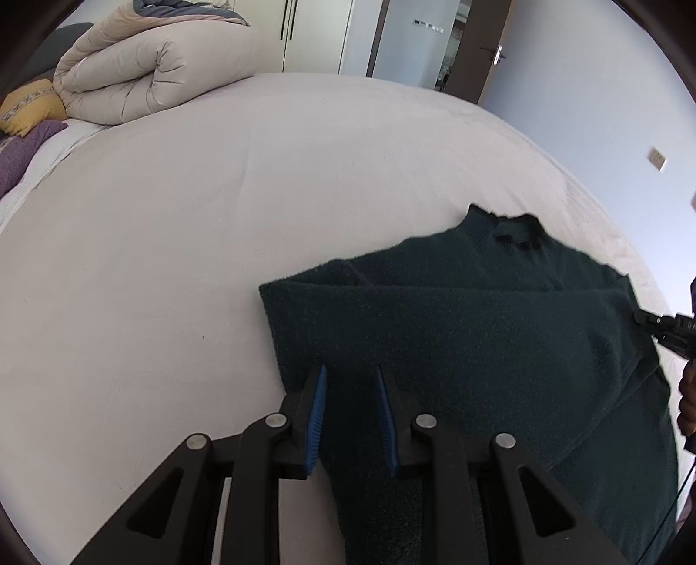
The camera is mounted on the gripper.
(1) Give me the depth of the spot at pixel <266, 325>.
Solution: roughly 157 mm
(2) Which is closer: the spot at pixel <432, 113>, the spot at pixel <138, 401>?
Solution: the spot at pixel <138, 401>
(3) Between the spot at pixel <355, 179> and the spot at pixel <134, 261>, what's closest to the camera?
Solution: the spot at pixel <134, 261>
(4) Which is farther away in this picture, the spot at pixel <267, 313> or the spot at pixel <380, 365>?
Solution: the spot at pixel <267, 313>
